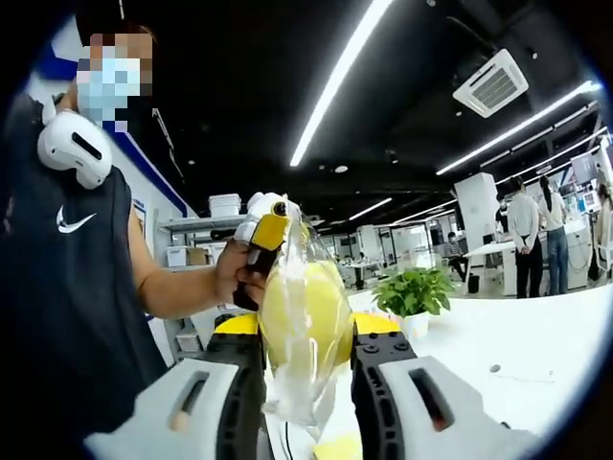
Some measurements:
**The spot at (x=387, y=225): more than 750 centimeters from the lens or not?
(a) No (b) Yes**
a

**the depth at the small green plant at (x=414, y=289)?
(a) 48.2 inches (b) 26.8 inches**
b

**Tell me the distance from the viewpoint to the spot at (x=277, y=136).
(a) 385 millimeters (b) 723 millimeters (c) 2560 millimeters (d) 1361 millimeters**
c

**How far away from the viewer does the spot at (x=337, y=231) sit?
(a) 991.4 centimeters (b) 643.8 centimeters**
b

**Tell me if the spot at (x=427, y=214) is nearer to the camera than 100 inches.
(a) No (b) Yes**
a

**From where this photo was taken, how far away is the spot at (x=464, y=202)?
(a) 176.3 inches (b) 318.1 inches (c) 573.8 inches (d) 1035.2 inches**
a

